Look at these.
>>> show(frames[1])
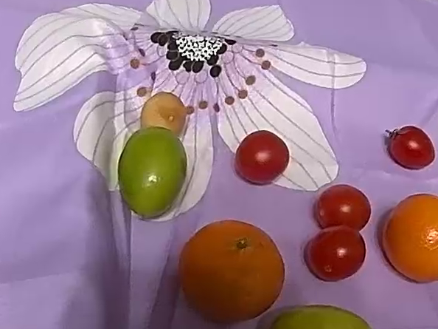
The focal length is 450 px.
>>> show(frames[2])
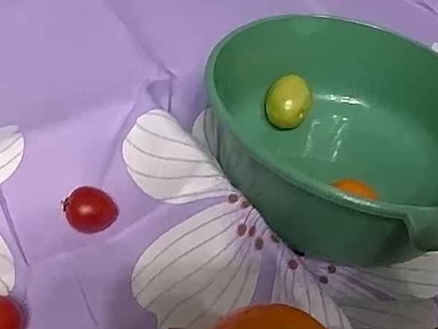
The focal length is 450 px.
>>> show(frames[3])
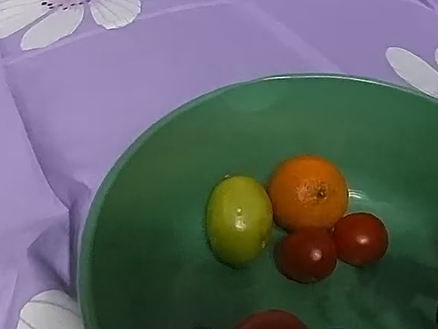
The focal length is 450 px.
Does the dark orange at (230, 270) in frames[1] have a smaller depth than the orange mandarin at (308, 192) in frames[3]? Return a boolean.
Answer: true
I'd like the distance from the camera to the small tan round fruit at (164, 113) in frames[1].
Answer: 23.1 cm
